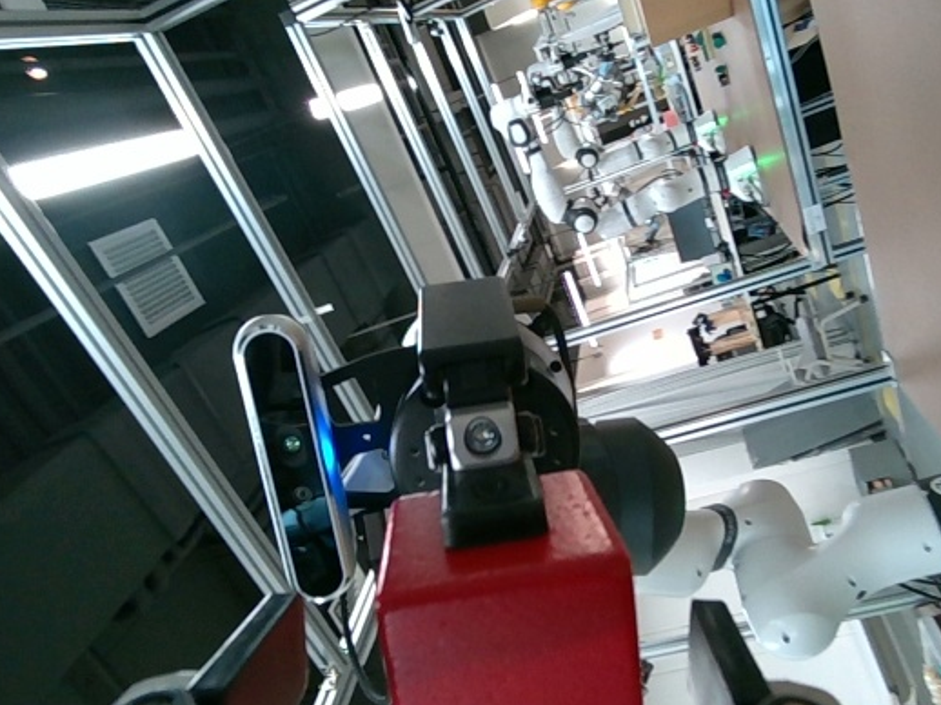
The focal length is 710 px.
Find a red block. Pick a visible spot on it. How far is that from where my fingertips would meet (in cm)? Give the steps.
Where the fingertips would meet: pixel (501, 616), depth ≈ 16.4 cm
Red block: pixel (509, 640), depth ≈ 16.5 cm
Forward = object depth - fingertip depth = 16.5 - 16.4 = 0.1 cm
Right of the fingertips ≈ 0.2 cm
Down from the fingertips ≈ 0.6 cm
Total distance = sqrt(forward^2 + right^2 + down^2) = sqrt(0.1^2 + 0.2^2 + 0.6^2) = 0.6 cm
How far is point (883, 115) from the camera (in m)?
1.08
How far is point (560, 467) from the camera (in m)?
0.33
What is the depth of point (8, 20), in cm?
109.7
